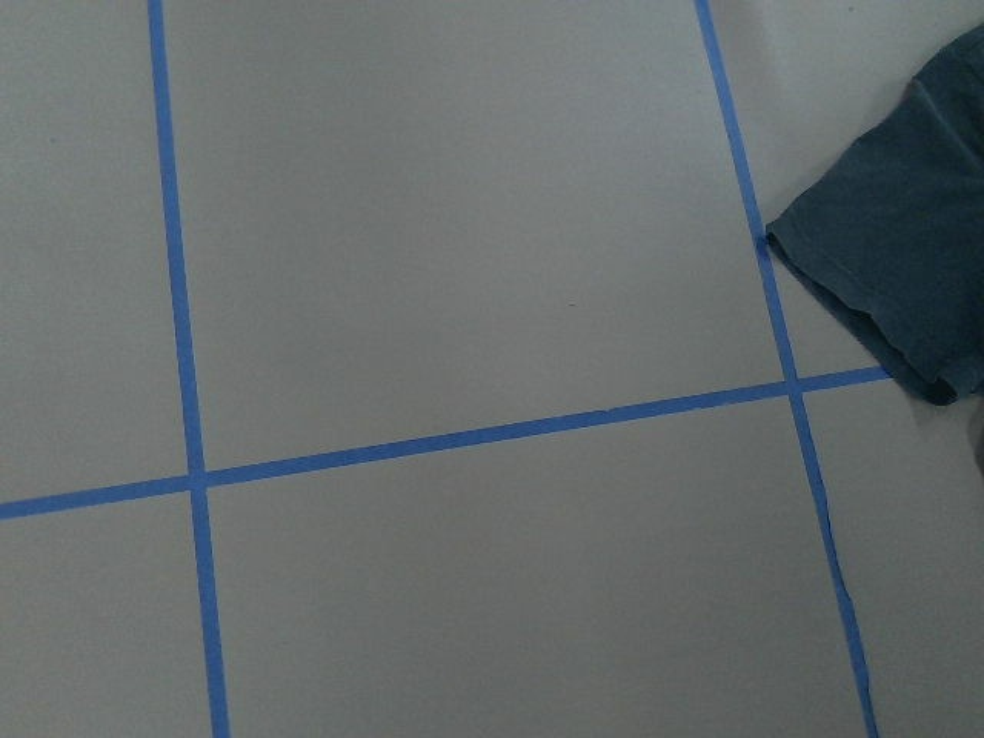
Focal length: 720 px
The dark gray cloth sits five hundred eighteen millimetres from the camera.
